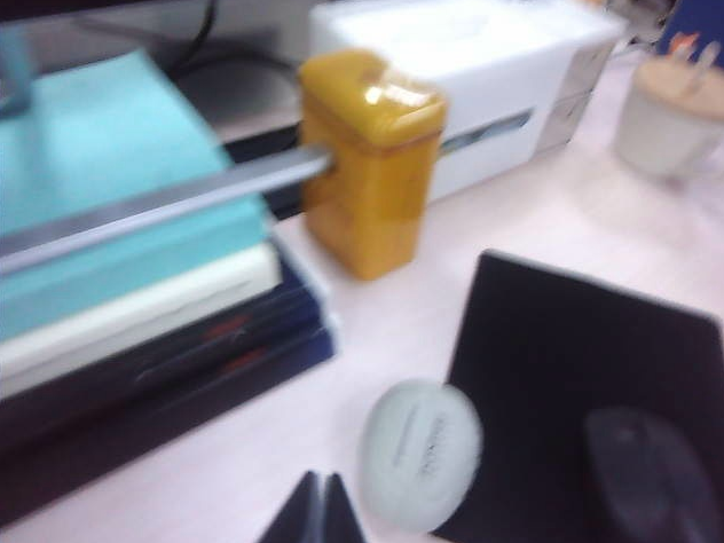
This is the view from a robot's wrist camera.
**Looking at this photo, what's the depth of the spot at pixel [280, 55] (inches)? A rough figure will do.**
19

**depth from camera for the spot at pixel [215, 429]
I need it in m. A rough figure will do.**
0.30

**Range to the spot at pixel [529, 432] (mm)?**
308

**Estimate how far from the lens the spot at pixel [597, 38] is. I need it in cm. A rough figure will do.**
42

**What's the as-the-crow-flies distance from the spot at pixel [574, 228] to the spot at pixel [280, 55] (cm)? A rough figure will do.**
31

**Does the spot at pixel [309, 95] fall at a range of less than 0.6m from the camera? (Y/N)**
Y

